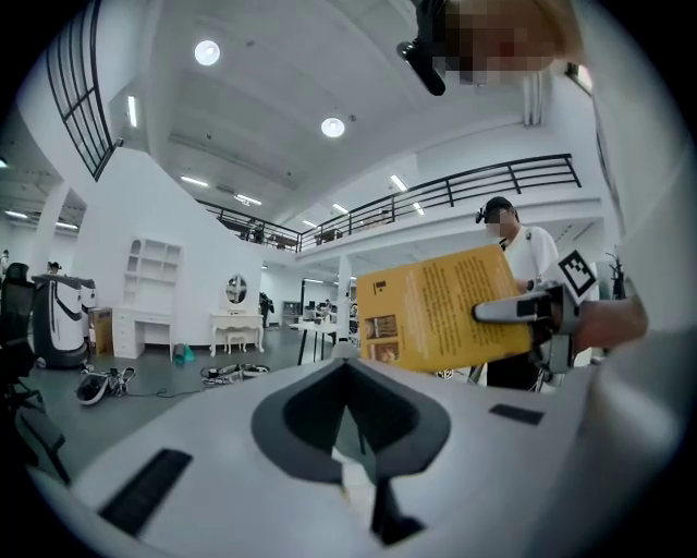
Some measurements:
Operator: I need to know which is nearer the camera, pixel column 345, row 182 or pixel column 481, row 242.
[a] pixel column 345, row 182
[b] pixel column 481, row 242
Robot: [b]
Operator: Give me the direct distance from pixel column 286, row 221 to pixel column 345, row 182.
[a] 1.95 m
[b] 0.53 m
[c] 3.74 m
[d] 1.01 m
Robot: [c]
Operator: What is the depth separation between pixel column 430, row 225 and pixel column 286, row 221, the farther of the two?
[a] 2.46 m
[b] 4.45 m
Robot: [b]
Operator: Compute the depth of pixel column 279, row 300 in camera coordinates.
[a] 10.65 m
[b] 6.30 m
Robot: [b]
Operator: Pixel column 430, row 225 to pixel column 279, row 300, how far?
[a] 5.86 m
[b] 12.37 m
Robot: [a]
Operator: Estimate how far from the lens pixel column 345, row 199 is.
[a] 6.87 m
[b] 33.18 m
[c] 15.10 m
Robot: [a]
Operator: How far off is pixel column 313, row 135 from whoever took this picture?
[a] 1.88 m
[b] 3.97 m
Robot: [b]
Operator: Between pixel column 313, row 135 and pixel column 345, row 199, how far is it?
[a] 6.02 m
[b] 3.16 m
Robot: [b]
